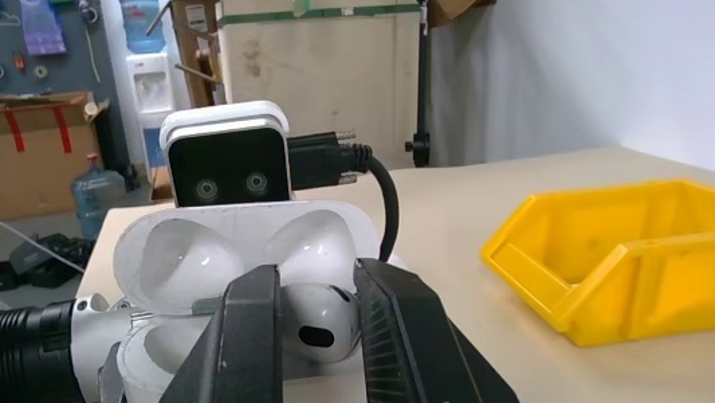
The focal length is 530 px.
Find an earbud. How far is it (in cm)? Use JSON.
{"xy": [318, 312], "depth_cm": 10.1}
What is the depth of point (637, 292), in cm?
31.2
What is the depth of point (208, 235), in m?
0.134
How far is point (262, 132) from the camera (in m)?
0.163
